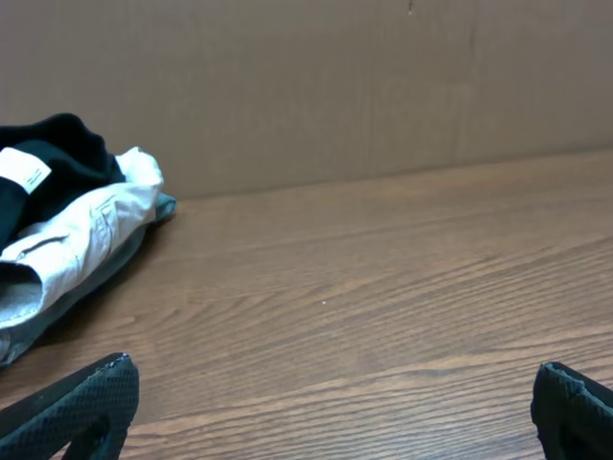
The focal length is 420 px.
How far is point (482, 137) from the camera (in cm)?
67.2
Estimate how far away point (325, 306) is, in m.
0.387
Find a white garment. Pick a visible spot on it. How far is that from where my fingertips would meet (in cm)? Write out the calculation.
Where the fingertips would meet: at (334, 378), depth: about 9.5 cm
White garment: at (63, 247), depth: about 30.8 cm
Ahead = object depth - fingertip depth = 30.8 - 9.5 = 21.3 cm
Right of the fingertips: about -20.6 cm
Down from the fingertips: about -2.2 cm
Straight-line distance = sqrt(ahead^2 + right^2 + down^2) = sqrt(21.3^2 + (-20.6)^2 + (-2.2)^2) = 29.7 cm
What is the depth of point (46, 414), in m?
0.067
